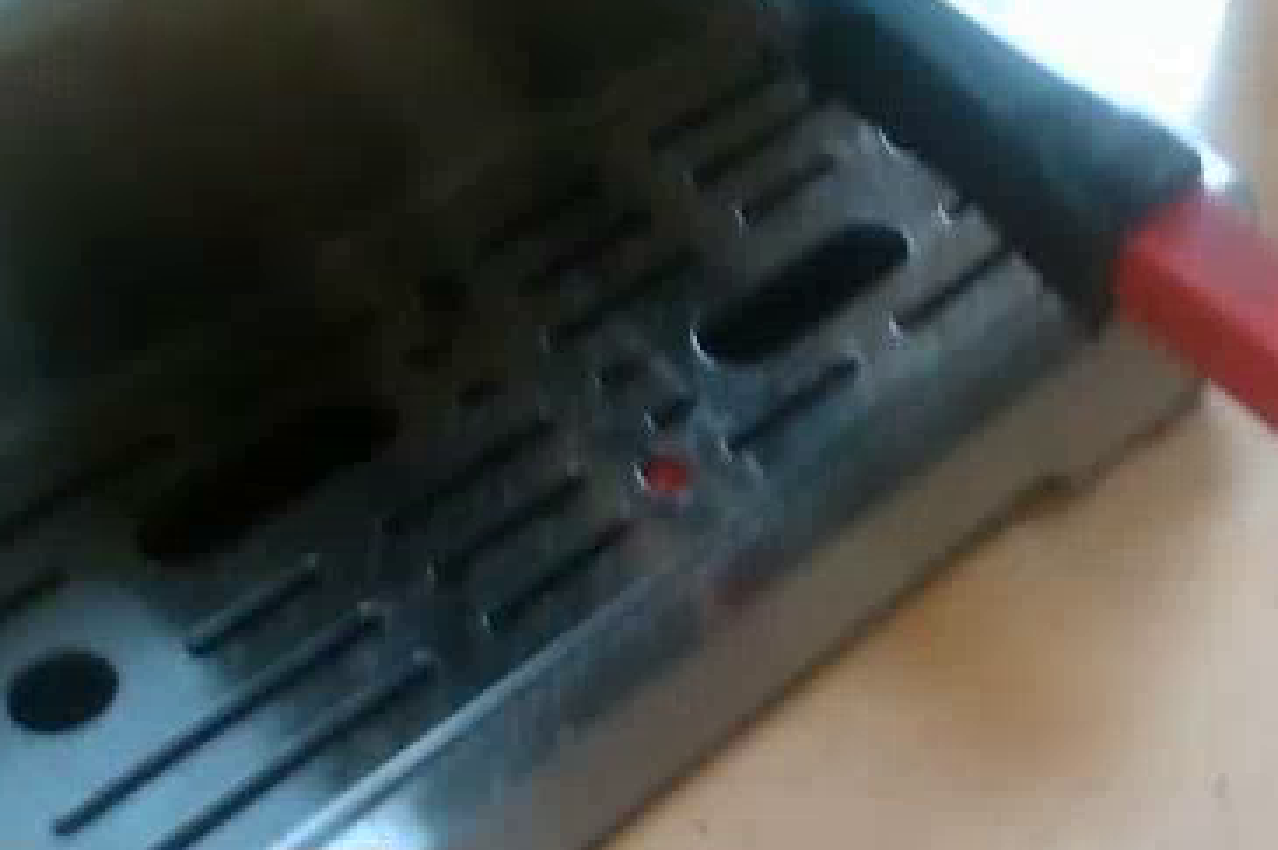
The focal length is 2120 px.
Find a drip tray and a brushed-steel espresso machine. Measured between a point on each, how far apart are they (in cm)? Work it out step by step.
Drip tray: pixel (407, 568), depth: about 39.9 cm
Brushed-steel espresso machine: pixel (407, 337), depth: about 43.5 cm
Offset across the image: about 4.7 cm
Depth offset = 43.5 - 39.9 = 3.6 cm
Straight-line distance = sqrt(offset across the image^2 + depth offset^2) = sqrt(4.7^2 + 3.6^2) = 5.9 cm
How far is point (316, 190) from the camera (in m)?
0.437
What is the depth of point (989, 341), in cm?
45.0
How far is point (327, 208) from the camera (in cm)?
44.2
